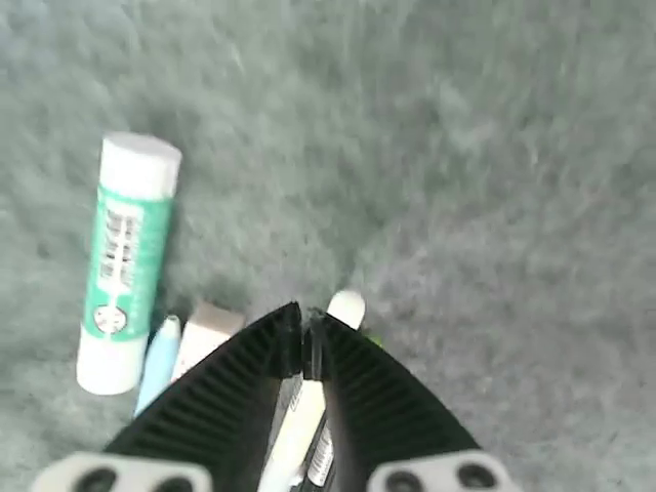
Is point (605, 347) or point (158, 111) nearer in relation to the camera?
point (158, 111)

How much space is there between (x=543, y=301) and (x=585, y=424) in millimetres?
56

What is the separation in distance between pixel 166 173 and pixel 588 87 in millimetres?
121

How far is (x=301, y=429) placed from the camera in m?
0.157

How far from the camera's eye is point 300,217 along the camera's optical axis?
14.5cm

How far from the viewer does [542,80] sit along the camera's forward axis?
128 mm

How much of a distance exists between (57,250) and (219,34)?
0.088 meters

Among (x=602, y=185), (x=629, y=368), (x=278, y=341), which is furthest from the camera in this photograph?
(x=629, y=368)

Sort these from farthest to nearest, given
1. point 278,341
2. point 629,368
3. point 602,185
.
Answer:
point 629,368 > point 602,185 > point 278,341

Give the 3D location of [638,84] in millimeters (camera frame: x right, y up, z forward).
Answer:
(83, 45, 127)

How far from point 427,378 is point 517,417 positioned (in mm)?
37

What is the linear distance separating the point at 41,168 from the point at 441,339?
13.9 centimetres

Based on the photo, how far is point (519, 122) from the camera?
132 millimetres

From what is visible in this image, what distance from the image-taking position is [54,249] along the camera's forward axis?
0.152 m

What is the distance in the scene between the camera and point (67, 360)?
168mm

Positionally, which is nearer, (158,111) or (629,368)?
(158,111)

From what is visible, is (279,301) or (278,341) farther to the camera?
(279,301)

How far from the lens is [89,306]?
14.2 cm

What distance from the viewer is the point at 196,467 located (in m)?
0.076

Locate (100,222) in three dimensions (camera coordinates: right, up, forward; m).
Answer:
(-0.068, 0.007, 0.134)

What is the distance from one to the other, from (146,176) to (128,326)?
49 millimetres

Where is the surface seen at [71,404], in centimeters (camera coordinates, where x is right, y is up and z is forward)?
(-10.1, -6.0, 17.6)

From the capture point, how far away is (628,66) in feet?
0.412
